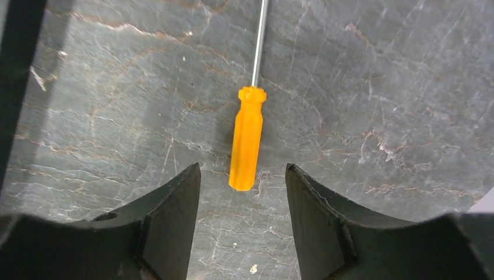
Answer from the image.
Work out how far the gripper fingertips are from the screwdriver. 1.3 cm
